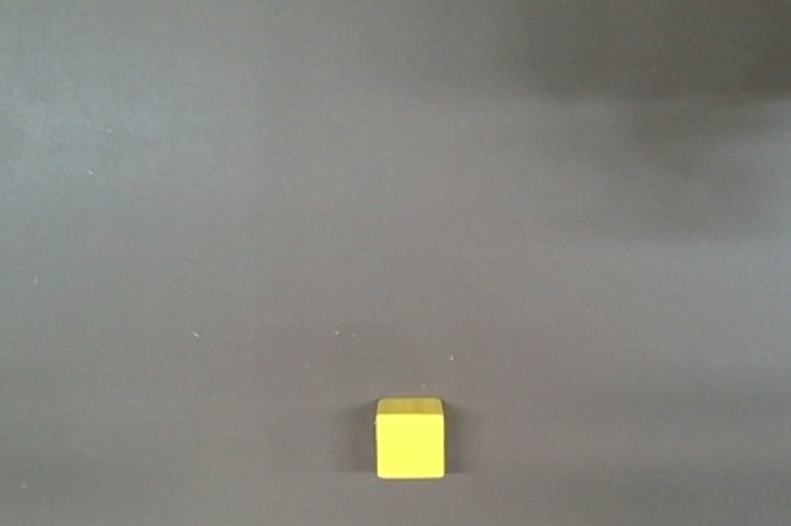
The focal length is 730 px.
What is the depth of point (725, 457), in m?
0.58
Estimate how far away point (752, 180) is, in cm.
54.1
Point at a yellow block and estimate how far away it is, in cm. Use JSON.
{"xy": [410, 438], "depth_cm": 52.9}
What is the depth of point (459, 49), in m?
0.53
